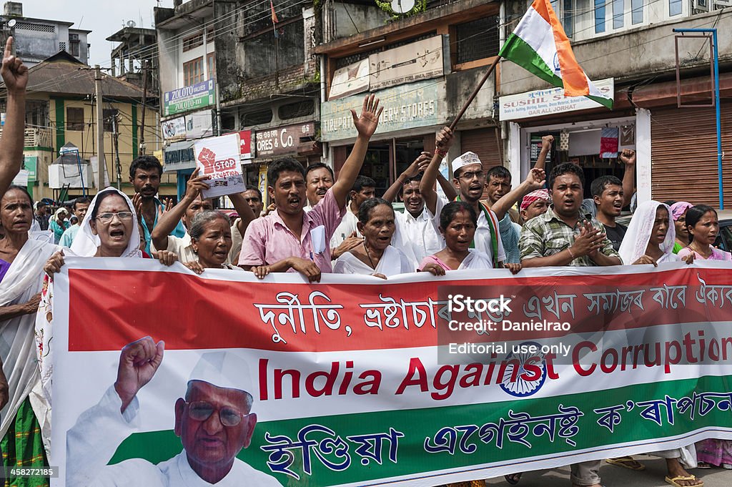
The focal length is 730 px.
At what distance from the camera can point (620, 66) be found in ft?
43.9

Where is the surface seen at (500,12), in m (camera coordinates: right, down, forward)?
(2.81, -4.82, 15.27)

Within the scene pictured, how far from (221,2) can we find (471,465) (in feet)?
81.3

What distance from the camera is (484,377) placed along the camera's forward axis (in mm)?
4168

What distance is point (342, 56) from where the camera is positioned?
67.0 feet

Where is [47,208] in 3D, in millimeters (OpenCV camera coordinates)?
(-8952, -985, 20562)

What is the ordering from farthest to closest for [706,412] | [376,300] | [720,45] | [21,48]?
[21,48]
[720,45]
[706,412]
[376,300]

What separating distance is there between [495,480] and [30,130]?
39298 mm

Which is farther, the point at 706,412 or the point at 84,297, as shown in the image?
the point at 706,412

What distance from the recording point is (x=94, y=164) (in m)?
38.7

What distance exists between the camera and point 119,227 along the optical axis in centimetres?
368

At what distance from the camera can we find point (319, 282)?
392 centimetres

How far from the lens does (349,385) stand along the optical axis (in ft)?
12.6

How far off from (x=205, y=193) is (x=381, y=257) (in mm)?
1124

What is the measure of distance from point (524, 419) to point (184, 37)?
27.7m

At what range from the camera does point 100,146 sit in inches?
960

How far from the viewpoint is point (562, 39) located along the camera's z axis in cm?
564

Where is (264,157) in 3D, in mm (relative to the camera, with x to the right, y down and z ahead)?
(-3217, -2728, 23266)

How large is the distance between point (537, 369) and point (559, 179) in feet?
4.02

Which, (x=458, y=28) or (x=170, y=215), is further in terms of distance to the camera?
(x=458, y=28)

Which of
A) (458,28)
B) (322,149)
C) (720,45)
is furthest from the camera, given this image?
(322,149)

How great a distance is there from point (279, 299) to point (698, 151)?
1103 cm
